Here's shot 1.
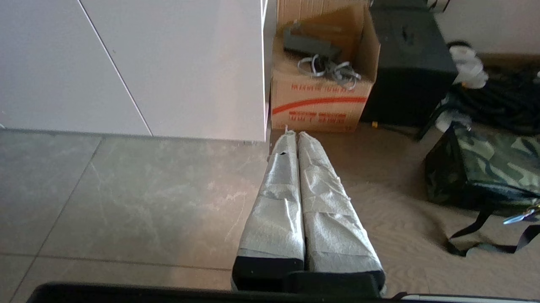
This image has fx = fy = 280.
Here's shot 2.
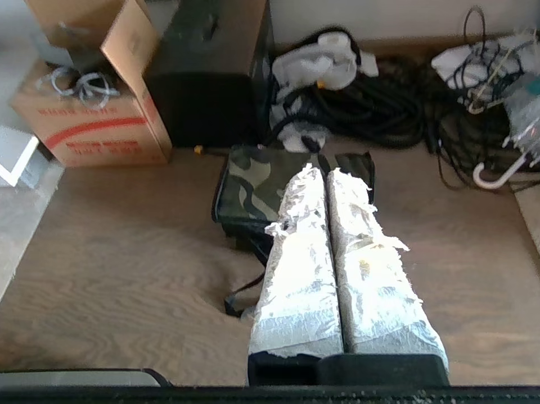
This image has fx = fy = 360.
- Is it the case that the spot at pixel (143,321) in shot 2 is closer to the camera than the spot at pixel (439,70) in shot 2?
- Yes.
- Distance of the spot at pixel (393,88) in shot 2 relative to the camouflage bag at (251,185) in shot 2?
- 0.587 m.
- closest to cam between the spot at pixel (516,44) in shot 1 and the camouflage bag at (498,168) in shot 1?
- The camouflage bag at (498,168) in shot 1.
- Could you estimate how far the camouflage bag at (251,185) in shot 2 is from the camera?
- 0.724 m.
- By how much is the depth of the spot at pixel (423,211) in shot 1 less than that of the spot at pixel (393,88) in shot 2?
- 0.221 m.
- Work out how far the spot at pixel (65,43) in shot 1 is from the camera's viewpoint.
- 0.592 m.
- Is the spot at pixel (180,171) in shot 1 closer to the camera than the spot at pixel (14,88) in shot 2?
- Yes.
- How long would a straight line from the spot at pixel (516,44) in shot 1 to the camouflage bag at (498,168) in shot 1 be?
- 0.829 m.
